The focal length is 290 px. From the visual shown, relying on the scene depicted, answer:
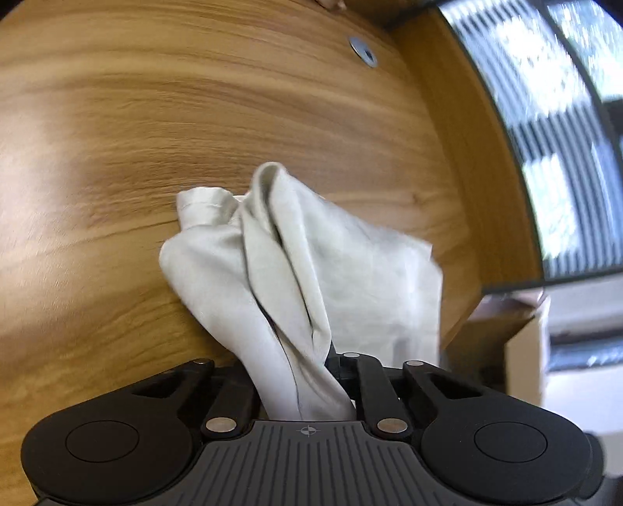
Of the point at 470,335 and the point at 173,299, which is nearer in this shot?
the point at 173,299

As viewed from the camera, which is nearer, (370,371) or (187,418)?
(187,418)

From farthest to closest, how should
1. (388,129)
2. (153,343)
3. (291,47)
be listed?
(388,129) → (291,47) → (153,343)

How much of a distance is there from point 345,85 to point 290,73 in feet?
0.26

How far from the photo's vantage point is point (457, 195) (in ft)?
1.41

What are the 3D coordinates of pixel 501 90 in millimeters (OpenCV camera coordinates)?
(328, -304, 342)

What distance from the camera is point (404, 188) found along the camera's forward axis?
0.30 m

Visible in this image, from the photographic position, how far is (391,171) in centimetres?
28.8

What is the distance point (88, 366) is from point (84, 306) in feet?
0.09

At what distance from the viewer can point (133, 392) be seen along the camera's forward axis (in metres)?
0.06

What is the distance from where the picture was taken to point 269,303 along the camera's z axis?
0.345ft

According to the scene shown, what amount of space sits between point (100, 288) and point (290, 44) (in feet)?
0.88

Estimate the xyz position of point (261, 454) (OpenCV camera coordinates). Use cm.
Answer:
(-1.0, 3.7, 4.9)

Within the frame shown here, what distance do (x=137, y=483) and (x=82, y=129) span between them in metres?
0.16

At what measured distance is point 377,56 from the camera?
1.138ft

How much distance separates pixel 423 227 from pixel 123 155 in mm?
300

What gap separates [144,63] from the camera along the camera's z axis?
12.7 centimetres

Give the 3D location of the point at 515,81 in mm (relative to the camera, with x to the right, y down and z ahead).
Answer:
(351, -319, 321)

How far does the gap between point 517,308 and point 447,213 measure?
247mm

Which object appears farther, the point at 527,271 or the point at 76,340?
the point at 527,271

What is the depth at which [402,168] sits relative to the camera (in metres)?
0.31

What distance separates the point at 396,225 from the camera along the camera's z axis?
10.74 inches

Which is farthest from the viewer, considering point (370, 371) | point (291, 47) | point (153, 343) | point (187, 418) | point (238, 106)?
point (291, 47)
